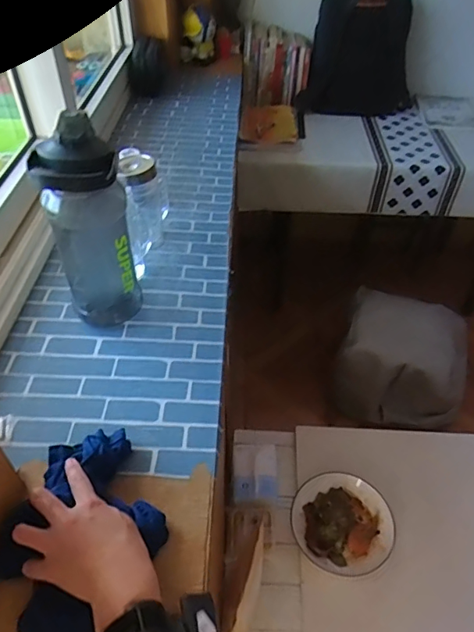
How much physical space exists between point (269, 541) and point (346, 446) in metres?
0.266

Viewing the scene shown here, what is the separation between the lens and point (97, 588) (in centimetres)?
42.6

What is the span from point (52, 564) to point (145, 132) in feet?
3.392

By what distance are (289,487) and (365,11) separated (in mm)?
1399

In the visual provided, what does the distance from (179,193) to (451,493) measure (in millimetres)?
876

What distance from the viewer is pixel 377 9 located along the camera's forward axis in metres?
1.438

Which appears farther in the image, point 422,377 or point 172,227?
point 422,377

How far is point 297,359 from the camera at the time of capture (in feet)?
6.686

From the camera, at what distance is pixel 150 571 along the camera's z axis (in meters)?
0.441

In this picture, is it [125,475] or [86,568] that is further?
[125,475]

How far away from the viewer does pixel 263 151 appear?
1564 mm

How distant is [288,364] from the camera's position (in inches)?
80.64

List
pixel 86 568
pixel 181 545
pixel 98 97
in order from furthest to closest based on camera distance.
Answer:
pixel 98 97 > pixel 181 545 > pixel 86 568

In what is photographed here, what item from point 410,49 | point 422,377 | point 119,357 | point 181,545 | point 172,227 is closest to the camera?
point 181,545

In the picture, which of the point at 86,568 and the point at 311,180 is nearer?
the point at 86,568

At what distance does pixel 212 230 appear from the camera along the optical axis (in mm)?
934

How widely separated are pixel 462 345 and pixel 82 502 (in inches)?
59.45

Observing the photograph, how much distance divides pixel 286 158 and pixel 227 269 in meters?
0.846

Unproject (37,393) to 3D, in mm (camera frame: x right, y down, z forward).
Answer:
(-274, 107, 659)

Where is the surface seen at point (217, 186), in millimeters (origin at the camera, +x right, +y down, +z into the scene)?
(-42, -284, 1051)

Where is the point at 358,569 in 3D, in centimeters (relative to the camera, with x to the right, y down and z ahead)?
(23.3, 48.3, 88.3)

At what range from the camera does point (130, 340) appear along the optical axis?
732 mm

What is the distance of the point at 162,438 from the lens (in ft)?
1.996
